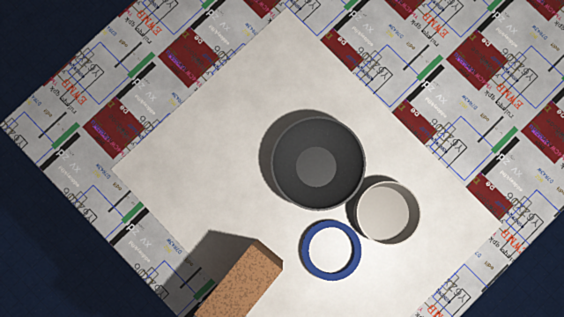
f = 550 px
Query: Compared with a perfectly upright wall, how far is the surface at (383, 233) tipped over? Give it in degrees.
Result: 90
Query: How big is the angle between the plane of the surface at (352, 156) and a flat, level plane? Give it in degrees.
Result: 57
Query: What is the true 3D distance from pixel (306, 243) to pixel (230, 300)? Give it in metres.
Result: 0.20
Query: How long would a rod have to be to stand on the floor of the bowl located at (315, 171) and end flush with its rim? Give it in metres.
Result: 0.06
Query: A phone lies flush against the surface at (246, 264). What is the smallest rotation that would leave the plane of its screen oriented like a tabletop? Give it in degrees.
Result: 0
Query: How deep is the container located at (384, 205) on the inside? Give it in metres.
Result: 0.06
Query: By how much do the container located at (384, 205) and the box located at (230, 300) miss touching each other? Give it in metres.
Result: 0.13
